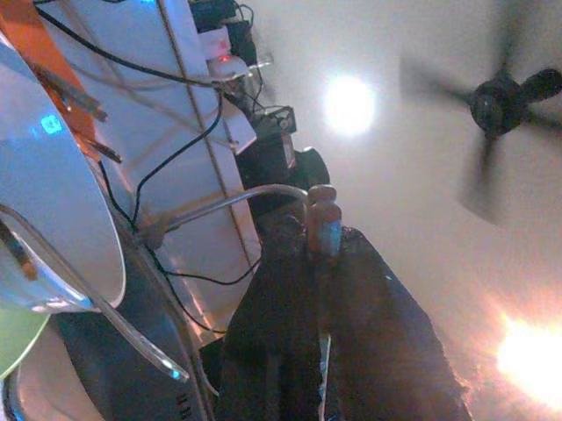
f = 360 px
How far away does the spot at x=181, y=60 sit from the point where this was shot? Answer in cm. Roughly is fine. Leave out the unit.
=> 51
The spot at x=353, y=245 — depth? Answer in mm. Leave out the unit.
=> 78
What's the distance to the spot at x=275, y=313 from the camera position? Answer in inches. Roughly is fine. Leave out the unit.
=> 3
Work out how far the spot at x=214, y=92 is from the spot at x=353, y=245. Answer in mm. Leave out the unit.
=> 532
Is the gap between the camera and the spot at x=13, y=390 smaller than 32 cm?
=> yes
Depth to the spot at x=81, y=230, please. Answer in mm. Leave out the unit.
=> 223
